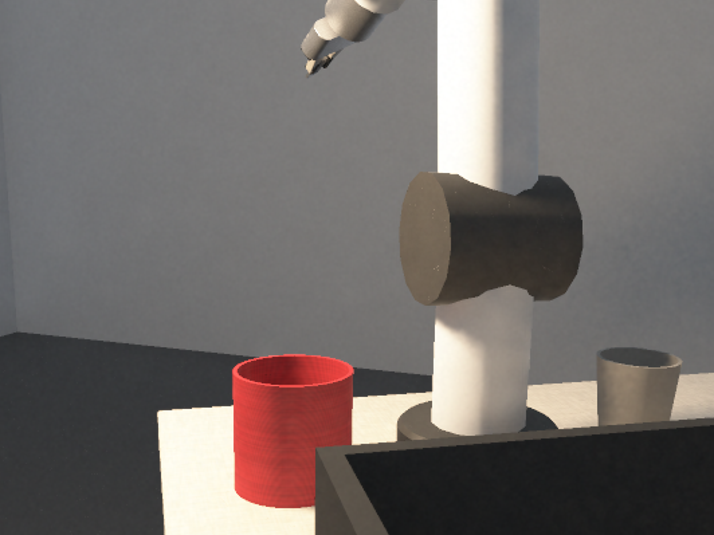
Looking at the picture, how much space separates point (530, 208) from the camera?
1.940 feet

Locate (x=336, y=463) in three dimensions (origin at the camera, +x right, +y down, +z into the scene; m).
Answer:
(-0.009, 0.085, 0.340)

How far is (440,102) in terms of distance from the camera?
24.35 inches

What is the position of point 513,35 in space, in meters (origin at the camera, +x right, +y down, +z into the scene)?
(0.116, -0.172, 0.589)

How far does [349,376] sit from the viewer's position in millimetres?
582

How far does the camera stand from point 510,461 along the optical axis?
1.212ft

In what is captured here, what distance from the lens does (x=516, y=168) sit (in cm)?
59.3

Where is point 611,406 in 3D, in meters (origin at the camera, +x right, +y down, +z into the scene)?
(0.200, 0.110, 0.602)

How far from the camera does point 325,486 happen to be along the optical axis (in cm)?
33.5

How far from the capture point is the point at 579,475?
14.92 inches

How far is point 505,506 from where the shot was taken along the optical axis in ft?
1.221

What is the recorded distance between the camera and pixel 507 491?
371 mm
